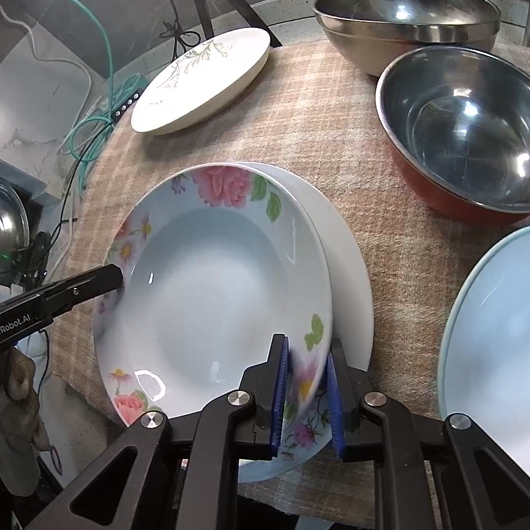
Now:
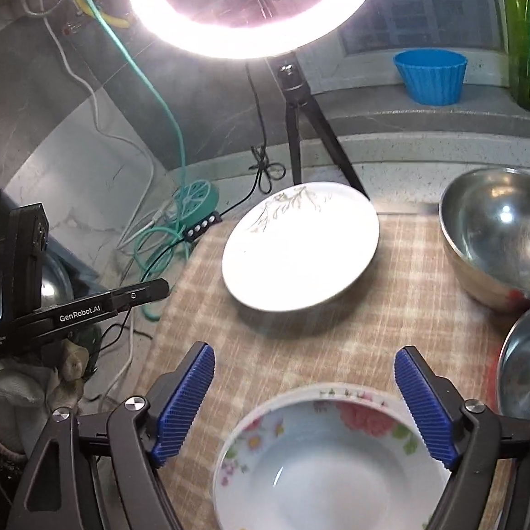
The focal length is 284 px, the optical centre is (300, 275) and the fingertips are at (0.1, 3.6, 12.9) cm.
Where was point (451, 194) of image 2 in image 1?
out of view
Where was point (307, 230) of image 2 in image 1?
[213, 72]
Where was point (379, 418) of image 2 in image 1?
[235, 176]
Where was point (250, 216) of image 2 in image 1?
[162, 76]
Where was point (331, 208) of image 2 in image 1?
[236, 51]
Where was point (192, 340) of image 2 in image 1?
[108, 193]
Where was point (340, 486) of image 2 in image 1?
[212, 295]
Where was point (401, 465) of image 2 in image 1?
[274, 246]
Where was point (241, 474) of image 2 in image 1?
[117, 295]
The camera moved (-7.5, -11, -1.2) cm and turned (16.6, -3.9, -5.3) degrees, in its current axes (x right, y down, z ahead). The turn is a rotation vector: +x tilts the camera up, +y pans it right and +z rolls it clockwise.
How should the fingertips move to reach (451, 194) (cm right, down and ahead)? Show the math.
In image 1: out of view, so can't triangulate
Depth by eye ≈ 21.9 cm
Right of the camera ≈ 13.5 cm
Down from the camera ≈ -7.2 cm
Offset = (right, down, depth) - fingertips = (13.5, -7.2, 21.9) - (0.1, 3.6, 12.9) = (13.4, -10.8, 9.0) cm
Between the fingers? no
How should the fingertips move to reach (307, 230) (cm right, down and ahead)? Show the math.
In image 1: (213, 72)
Lens distortion: too large to triangulate
Depth by eye ≈ 34.4 cm
Right of the camera ≈ 0.9 cm
Down from the camera ≈ -5.6 cm
Offset = (right, down, depth) - fingertips = (0.9, -5.6, 34.4) - (0.1, 3.6, 12.9) = (0.8, -9.2, 21.5) cm
Between the fingers? no
